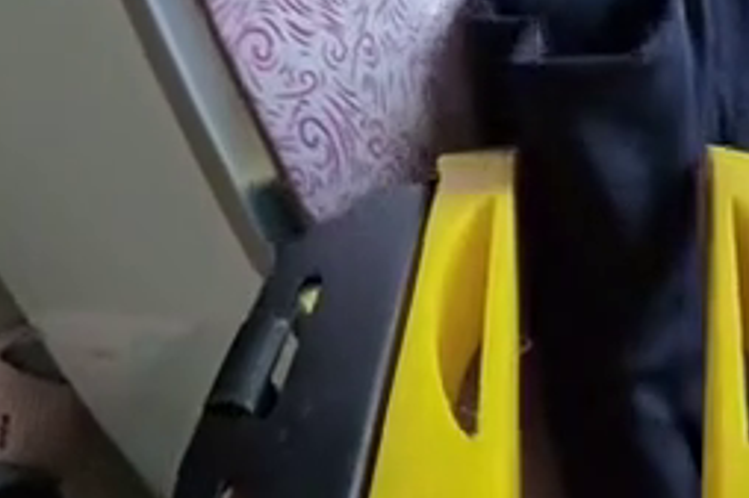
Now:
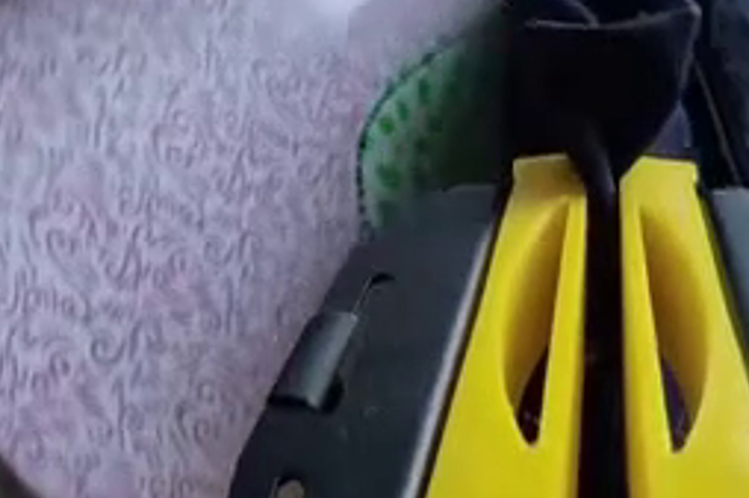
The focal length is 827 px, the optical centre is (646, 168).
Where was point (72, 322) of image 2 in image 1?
out of view
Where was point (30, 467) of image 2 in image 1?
out of view
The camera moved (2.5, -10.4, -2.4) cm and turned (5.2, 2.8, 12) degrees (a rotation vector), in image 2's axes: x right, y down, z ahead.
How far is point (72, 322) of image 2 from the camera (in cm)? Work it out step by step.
In image 1: out of view, so can't triangulate
Depth by eye ≈ 16.4 cm
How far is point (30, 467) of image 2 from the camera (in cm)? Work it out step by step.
In image 1: out of view, so can't triangulate
Depth by eye ≈ 14.7 cm
